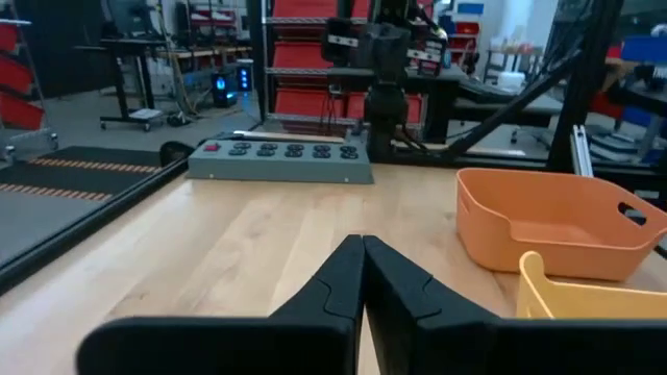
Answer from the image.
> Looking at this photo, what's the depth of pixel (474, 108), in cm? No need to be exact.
114
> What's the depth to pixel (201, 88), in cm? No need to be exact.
534
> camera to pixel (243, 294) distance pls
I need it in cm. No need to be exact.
35
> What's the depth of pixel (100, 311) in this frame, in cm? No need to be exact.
31
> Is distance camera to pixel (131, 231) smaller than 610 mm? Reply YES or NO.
YES
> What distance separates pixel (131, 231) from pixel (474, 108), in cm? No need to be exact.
107
